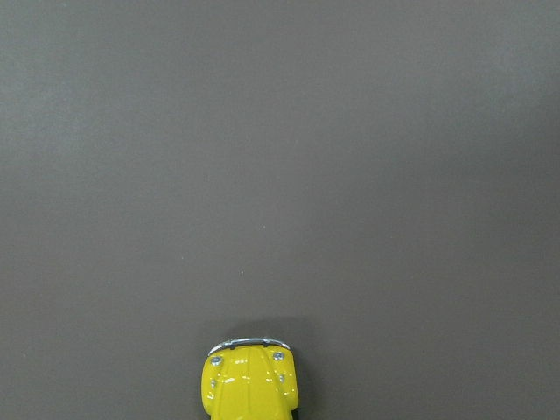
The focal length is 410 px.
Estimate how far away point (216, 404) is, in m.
0.19
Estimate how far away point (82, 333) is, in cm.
22.6
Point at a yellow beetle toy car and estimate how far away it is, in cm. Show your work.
Pixel: (249, 384)
Opposite edges: (201, 378), (295, 378)
Span in pixels = 295 - 201 = 94 px
Real span ≈ 4.6 cm
Depth = focal length × real span / span in pixels = 410 × 4.6 / 94 = 20.1 cm
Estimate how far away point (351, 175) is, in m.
0.24
